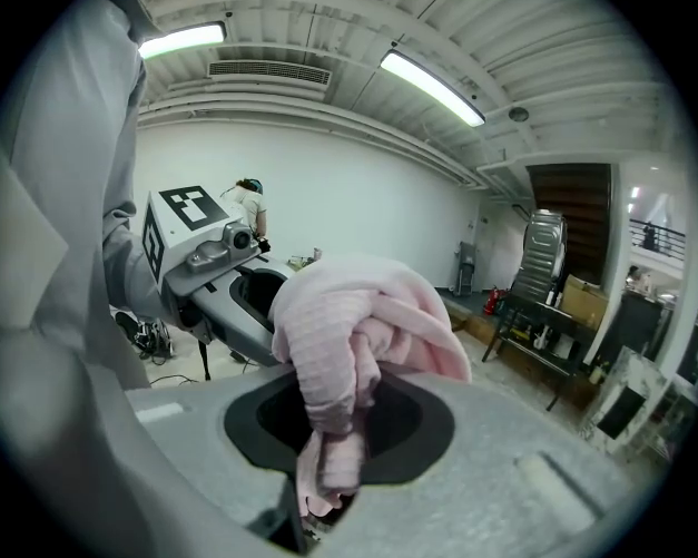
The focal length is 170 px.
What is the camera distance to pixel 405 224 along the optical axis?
2.597 m

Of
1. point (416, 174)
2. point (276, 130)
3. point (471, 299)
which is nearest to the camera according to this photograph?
point (276, 130)

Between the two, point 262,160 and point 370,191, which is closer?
point 262,160

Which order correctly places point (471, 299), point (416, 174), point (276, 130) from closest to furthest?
1. point (276, 130)
2. point (416, 174)
3. point (471, 299)

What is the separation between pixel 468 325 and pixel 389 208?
2.204 meters

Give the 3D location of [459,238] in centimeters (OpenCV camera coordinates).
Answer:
(228.5, -81.9, 309.6)

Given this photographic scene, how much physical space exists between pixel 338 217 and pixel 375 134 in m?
1.219

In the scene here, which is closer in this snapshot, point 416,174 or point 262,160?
point 262,160

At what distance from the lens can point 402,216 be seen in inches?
100.06

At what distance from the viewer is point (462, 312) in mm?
2475

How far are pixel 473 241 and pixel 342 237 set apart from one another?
3074 millimetres

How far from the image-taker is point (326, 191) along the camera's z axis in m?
2.095

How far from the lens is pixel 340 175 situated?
208.4 centimetres

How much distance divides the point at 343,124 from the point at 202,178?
192.9cm

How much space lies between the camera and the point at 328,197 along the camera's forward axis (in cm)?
213.2

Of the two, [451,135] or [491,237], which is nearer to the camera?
[451,135]

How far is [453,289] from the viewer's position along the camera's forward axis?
3.207 m

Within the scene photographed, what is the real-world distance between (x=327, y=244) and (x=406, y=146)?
70.19 inches

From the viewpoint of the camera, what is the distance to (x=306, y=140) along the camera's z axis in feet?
5.943

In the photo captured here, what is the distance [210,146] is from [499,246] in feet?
21.060

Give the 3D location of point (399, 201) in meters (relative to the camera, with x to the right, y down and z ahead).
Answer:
(0.791, -1.220, 2.448)

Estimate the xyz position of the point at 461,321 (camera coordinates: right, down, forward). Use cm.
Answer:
(172.2, 65.2, 228.5)

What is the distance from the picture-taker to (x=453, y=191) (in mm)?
2736
